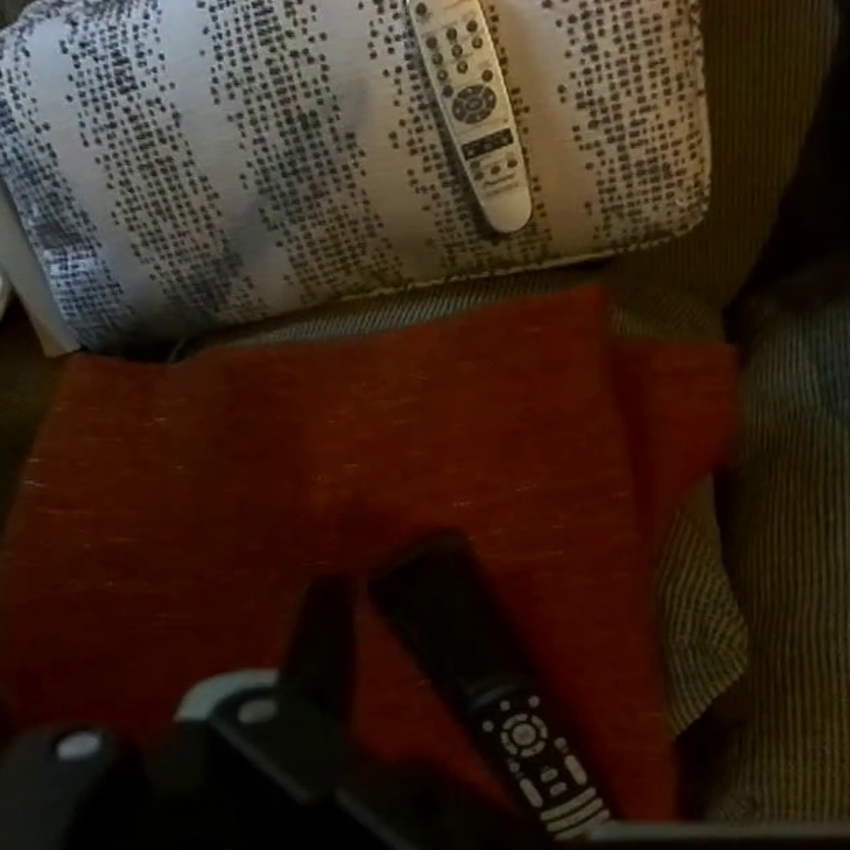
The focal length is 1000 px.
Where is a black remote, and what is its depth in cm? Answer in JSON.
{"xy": [460, 628], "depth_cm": 55.0}
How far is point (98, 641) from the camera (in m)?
0.65
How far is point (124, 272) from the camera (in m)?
0.81
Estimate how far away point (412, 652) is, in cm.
56.0
